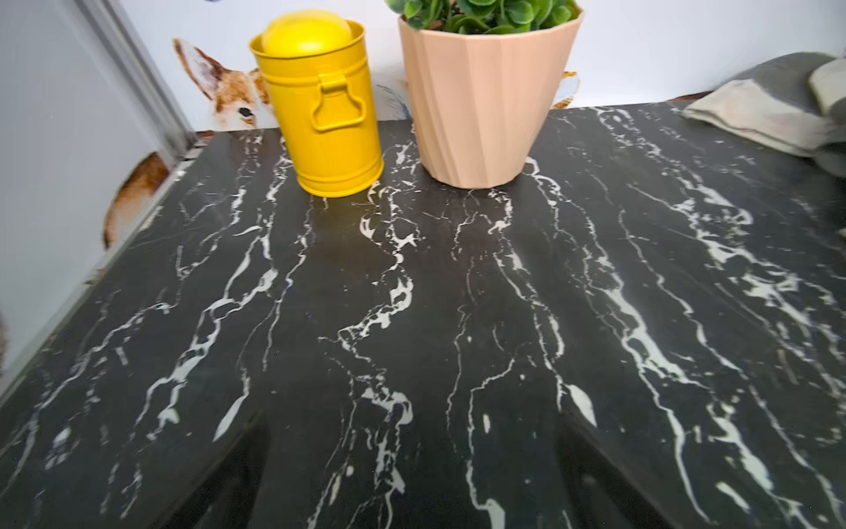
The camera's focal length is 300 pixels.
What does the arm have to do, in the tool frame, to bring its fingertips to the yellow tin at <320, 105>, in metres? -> Left 0.073 metres, up 0.083 metres, forward 0.197 metres
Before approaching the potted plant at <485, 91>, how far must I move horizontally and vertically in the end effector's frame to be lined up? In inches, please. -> Right 2.0 inches, up 3.6 inches
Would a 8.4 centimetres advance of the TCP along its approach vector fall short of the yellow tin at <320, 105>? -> Yes
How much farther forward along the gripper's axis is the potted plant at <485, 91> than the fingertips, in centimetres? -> Roughly 17.2 centimetres
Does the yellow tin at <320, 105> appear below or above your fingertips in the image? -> Above
